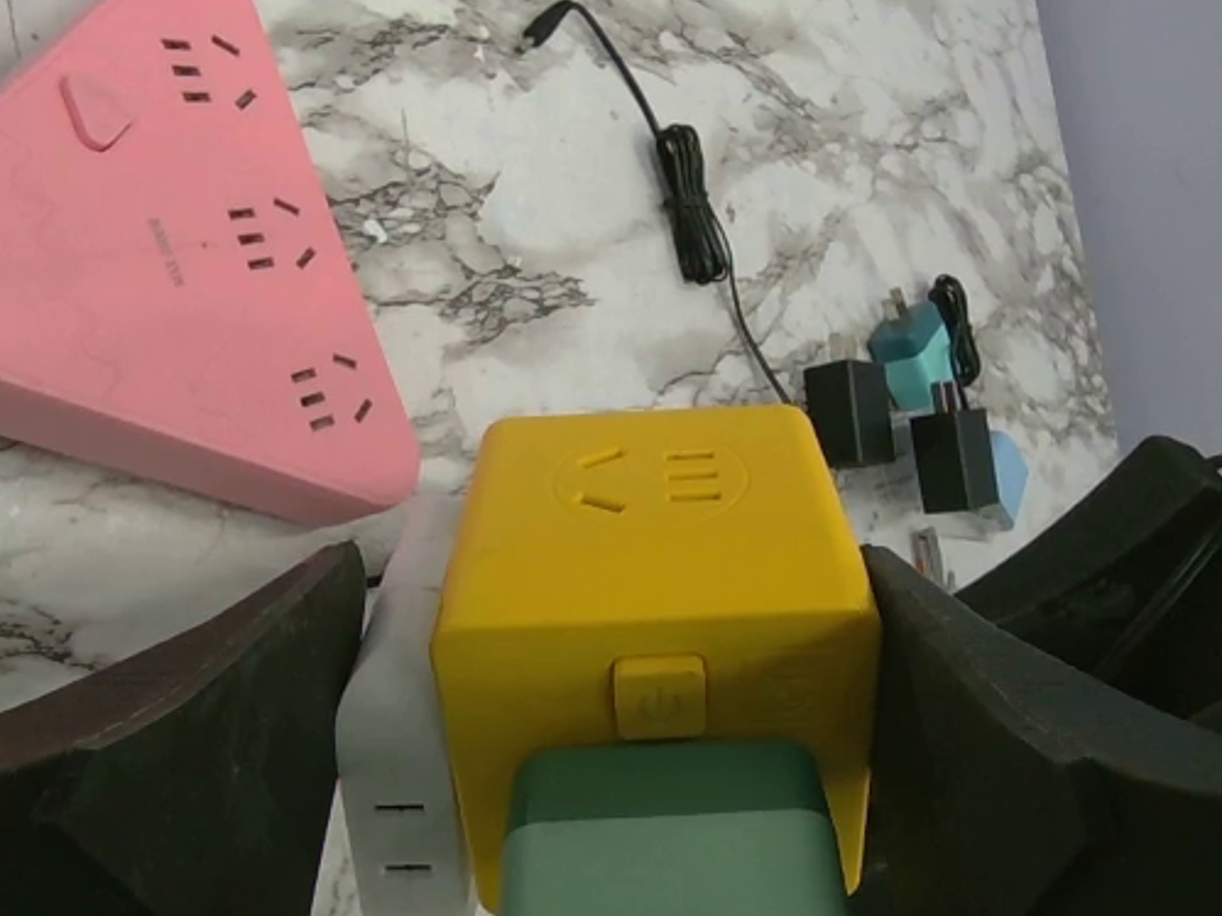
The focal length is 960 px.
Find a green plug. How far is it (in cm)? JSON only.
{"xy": [682, 890], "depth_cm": 11.5}
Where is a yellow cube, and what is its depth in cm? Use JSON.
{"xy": [657, 559], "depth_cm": 12.8}
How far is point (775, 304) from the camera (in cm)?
44.8
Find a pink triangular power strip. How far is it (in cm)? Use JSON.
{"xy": [133, 265], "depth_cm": 20.8}
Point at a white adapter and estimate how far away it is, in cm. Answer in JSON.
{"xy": [405, 780], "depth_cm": 13.2}
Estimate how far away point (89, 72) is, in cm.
20.7
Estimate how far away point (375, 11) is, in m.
0.311
